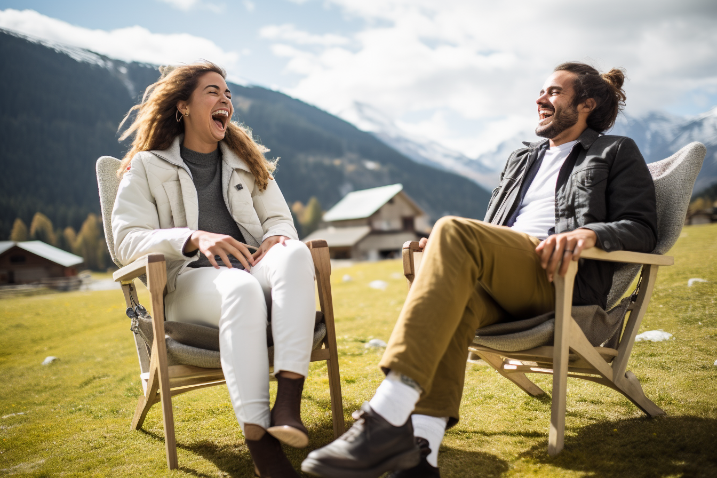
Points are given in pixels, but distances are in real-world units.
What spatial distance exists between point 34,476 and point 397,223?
32078 millimetres

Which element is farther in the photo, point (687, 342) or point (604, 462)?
point (687, 342)

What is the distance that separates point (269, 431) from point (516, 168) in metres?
2.29

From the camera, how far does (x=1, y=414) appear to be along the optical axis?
3.72m

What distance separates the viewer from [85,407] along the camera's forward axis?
12.1 ft

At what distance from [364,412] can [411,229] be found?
3325cm

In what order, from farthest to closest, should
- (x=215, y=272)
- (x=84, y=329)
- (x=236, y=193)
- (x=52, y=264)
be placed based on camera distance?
(x=52, y=264), (x=84, y=329), (x=236, y=193), (x=215, y=272)

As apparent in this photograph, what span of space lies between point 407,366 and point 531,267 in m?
0.83

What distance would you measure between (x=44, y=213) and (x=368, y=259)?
5483 cm

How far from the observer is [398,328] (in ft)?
5.46

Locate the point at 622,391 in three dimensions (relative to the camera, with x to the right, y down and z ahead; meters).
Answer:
(1.36, 0.79, 2.30)

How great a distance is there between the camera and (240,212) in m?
2.84

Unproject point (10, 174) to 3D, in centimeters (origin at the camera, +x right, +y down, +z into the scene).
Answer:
(-5446, -1007, 6994)

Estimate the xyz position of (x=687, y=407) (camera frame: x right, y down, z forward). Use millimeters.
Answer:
(1811, 927, 2457)

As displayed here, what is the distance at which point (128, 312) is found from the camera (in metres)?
2.53

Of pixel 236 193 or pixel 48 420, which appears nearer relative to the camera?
pixel 236 193

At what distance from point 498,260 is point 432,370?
0.61 metres

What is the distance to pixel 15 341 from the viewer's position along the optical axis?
8.00 metres

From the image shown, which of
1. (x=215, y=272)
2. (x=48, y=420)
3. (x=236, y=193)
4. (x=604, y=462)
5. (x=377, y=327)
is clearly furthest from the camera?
(x=377, y=327)

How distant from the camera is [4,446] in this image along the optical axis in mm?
2838

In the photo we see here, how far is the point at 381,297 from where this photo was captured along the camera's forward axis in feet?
30.8

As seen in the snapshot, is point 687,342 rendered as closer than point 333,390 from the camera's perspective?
No

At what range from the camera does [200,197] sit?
9.36 ft
